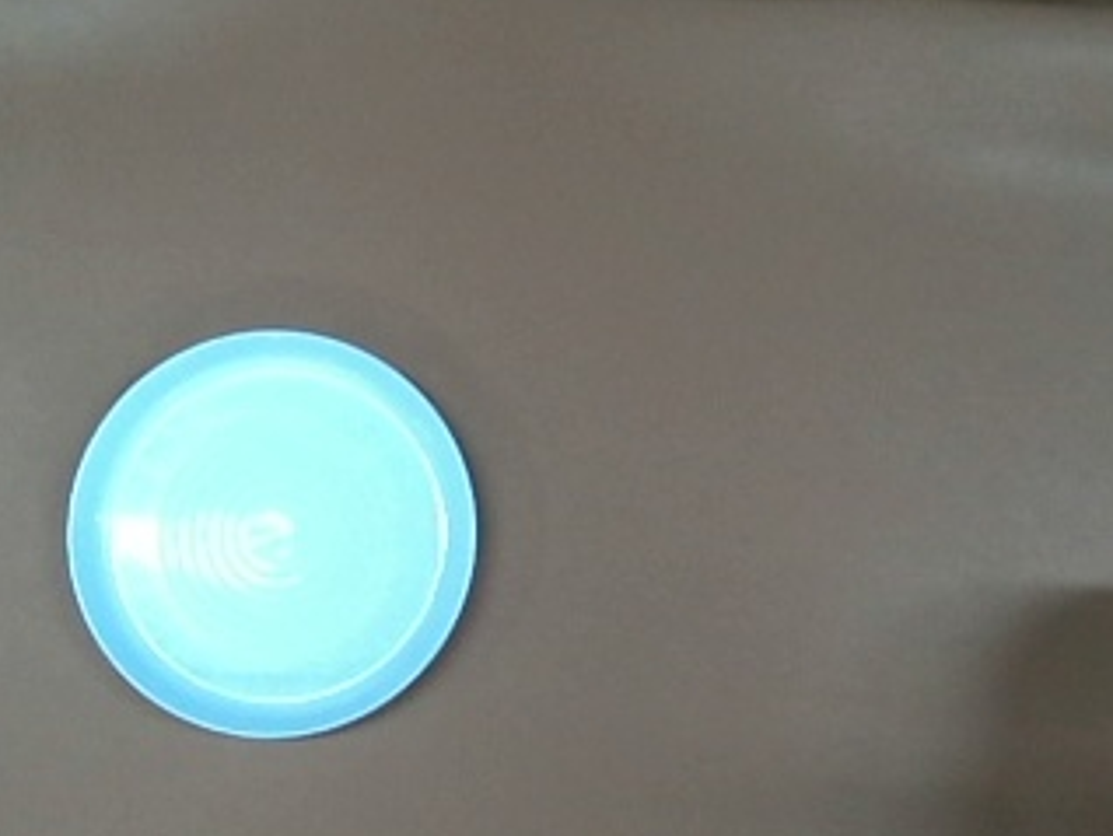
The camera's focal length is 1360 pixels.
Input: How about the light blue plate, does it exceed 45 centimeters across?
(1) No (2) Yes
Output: (1)
